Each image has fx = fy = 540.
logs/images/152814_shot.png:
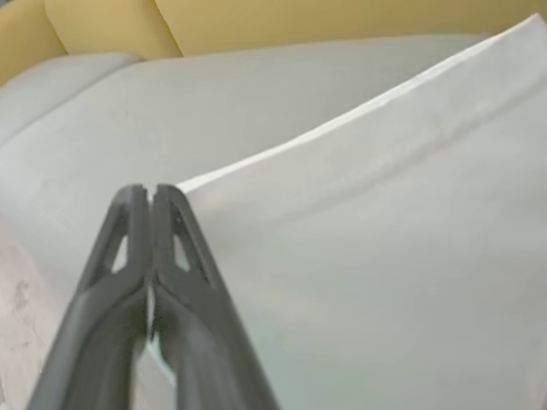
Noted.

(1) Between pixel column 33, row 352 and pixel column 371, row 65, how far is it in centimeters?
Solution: 89.1 cm.
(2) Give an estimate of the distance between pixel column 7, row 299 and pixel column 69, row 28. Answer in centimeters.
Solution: 130.4 cm.
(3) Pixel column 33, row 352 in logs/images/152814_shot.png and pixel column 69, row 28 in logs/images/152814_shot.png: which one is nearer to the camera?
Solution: Pixel column 33, row 352 in logs/images/152814_shot.png.
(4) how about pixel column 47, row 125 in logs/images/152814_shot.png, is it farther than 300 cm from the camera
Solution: Nope.
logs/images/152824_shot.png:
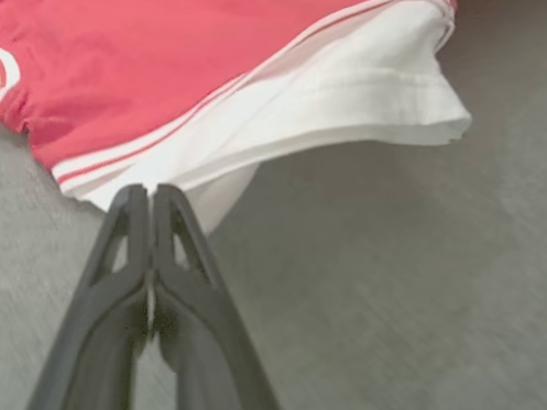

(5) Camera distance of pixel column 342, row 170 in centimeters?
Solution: 21.2 cm.
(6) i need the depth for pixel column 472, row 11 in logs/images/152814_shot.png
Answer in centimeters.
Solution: 75.7 cm.
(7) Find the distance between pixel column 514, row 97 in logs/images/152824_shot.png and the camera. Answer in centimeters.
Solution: 25.6 cm.
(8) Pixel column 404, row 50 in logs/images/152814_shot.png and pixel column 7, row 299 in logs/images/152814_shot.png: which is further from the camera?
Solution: Pixel column 7, row 299 in logs/images/152814_shot.png.
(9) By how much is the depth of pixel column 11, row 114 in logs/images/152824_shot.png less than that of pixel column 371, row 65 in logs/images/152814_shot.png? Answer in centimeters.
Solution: 50.3 cm.
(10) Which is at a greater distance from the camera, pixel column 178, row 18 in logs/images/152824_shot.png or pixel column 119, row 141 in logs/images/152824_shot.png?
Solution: Pixel column 178, row 18 in logs/images/152824_shot.png.
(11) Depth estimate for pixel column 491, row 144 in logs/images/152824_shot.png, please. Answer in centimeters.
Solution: 23.1 cm.
